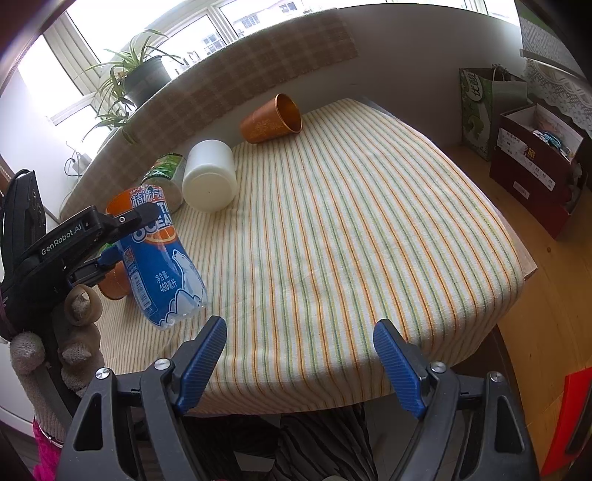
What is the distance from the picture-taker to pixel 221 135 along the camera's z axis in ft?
1.375

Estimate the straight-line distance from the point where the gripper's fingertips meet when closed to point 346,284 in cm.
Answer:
5.4

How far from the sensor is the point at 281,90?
370 millimetres

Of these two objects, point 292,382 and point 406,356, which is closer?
point 406,356

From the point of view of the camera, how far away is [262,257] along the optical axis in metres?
0.213

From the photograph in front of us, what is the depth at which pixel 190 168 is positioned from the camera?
243mm

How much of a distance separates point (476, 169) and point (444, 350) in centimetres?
56.9

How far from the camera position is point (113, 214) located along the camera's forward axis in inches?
5.78

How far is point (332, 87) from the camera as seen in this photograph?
0.377 m

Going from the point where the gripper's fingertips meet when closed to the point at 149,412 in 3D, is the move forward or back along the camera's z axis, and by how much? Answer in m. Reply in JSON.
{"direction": "back", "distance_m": 0.085}

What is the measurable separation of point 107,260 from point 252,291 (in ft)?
0.494

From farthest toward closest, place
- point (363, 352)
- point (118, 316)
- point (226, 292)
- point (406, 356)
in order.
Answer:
1. point (118, 316)
2. point (226, 292)
3. point (363, 352)
4. point (406, 356)

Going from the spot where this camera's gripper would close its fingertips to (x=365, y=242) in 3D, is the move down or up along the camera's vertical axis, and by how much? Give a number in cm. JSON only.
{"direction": "up", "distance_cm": 4.8}

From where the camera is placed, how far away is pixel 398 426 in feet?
1.145

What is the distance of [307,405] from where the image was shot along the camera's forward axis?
185 mm

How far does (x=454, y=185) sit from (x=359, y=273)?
0.127 m

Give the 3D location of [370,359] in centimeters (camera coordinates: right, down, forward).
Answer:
(4.8, 6.7, 13.3)

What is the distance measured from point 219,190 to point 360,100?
0.978 ft

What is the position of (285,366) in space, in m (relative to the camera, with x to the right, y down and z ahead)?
(-0.009, 0.078, 0.150)

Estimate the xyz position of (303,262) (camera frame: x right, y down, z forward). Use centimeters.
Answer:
(0.5, 0.5, 19.1)

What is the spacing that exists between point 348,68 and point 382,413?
727 millimetres

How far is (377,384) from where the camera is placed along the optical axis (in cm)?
15.7

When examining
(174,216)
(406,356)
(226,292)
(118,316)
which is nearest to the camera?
(406,356)

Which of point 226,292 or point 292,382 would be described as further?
point 226,292

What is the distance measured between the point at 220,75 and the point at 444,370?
0.509 m

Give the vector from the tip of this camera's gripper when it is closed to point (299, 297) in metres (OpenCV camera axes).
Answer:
(0.000, -0.005, 0.048)

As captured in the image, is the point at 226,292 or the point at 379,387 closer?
the point at 379,387
